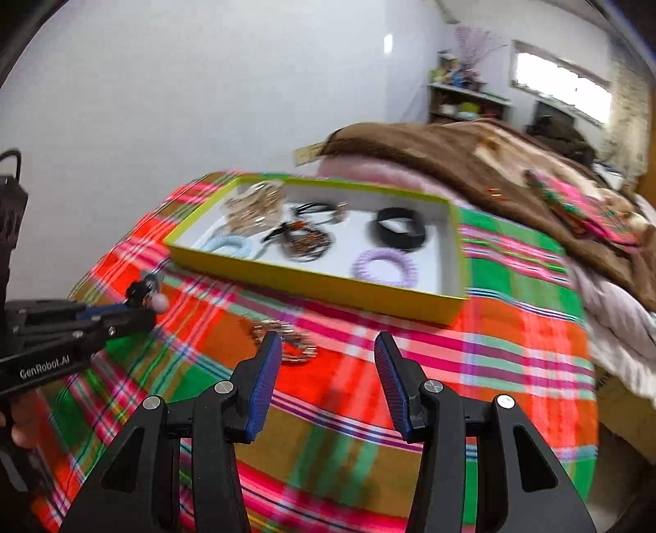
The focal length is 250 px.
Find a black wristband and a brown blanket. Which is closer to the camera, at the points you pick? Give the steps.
Black wristband: pixel (406, 241), depth ≈ 22.6 cm
Brown blanket: pixel (440, 152), depth ≈ 44.0 cm
Comparison: 22.6 < 44.0
Closer to the camera: black wristband
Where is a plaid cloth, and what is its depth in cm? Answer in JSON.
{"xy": [329, 463], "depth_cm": 11.3}
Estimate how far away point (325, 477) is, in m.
0.107
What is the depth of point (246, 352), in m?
0.167
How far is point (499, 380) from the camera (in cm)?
13.4
